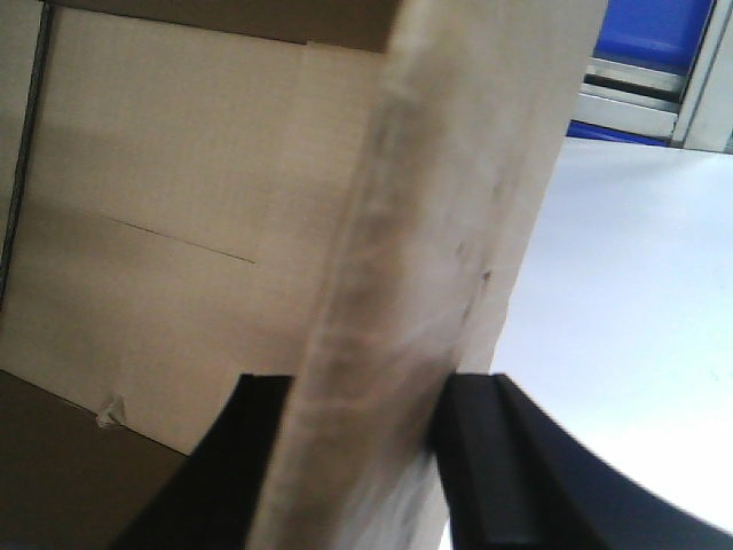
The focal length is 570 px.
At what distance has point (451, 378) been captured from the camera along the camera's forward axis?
0.102m

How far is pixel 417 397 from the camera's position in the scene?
0.283 ft

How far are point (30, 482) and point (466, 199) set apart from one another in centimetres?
30.6

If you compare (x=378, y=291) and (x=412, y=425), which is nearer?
(x=378, y=291)

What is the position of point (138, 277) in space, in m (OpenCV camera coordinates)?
(-0.145, 0.014, 0.363)

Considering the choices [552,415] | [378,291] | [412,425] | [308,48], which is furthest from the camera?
[552,415]

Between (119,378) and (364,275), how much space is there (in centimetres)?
35.9

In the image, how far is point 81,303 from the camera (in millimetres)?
385

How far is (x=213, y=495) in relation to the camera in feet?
0.244

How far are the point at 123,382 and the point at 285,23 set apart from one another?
0.247 metres

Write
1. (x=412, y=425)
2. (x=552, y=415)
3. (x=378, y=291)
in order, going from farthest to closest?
(x=552, y=415) → (x=412, y=425) → (x=378, y=291)

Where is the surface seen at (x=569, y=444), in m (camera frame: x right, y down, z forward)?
(0.029, 0.027, 0.082)

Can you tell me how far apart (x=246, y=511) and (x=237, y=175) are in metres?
0.290

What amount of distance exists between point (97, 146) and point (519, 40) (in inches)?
14.02

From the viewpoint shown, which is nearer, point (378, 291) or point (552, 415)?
point (378, 291)

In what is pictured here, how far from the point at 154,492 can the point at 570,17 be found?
12.17 inches

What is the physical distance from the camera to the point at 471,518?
0.074 metres

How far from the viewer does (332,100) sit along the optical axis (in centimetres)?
33.1

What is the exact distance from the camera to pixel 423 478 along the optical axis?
0.366 ft

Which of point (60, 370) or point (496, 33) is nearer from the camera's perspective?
point (496, 33)

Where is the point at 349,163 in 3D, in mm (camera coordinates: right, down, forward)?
(-9, -54, 330)

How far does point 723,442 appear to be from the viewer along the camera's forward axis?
40.4 centimetres

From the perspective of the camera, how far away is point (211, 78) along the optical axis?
35.4cm
